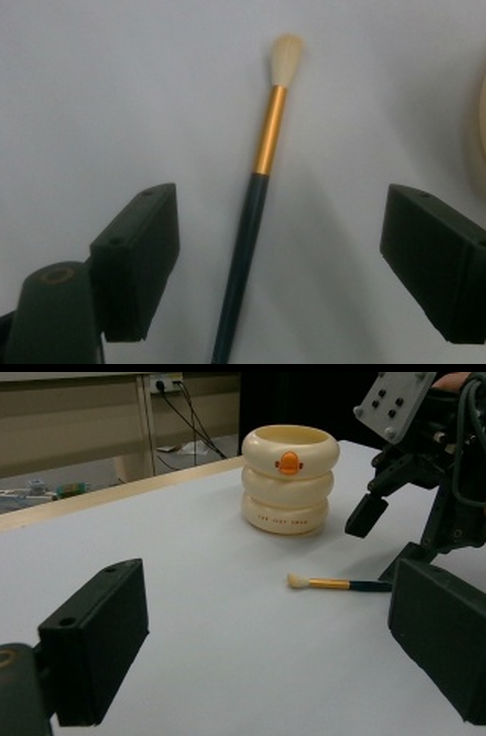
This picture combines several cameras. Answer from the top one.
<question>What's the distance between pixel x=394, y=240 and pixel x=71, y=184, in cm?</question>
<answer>12.1 cm</answer>
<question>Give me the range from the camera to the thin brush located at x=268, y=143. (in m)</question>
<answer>0.132 m</answer>
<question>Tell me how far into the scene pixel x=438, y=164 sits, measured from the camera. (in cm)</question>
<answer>14.1 cm</answer>
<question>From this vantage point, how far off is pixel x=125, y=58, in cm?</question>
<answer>13.8 cm</answer>
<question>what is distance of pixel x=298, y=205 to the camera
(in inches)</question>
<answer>5.4 in</answer>
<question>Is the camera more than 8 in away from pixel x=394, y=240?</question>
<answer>Nope</answer>
